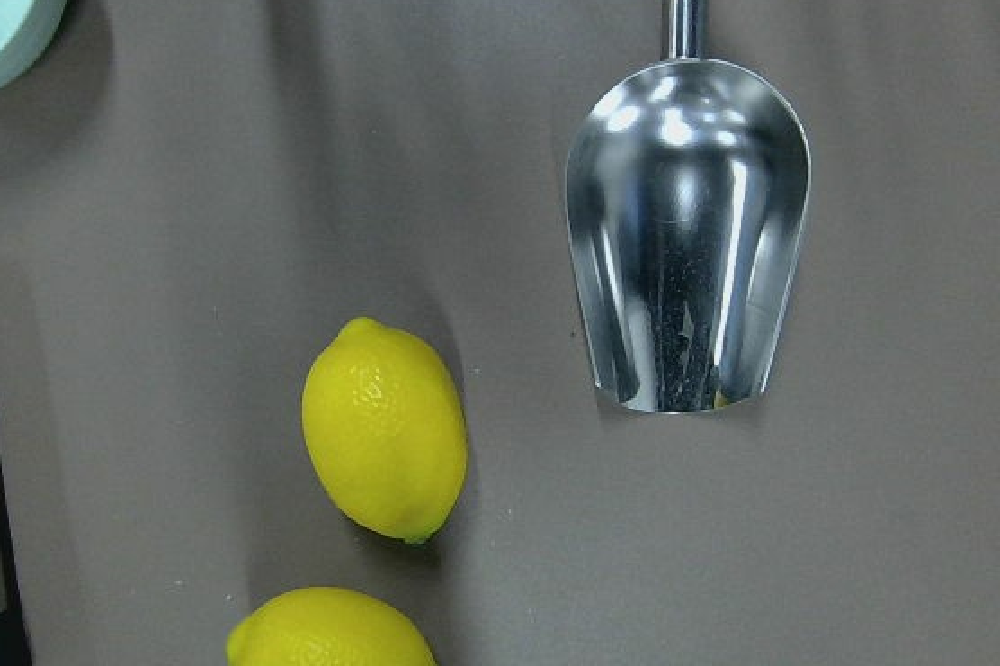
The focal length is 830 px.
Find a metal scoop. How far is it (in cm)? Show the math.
Pixel: (687, 173)
Endpoints: (578, 135), (804, 135)
Size in the image = 804 - 578 = 226 px
True size ~ 8.8 cm
Depth = focal length * true size / size in the image = 830 * 8.8 / 226 = 32.3 cm
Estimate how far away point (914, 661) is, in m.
0.349
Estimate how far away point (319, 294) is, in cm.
38.3
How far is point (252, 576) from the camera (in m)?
0.378
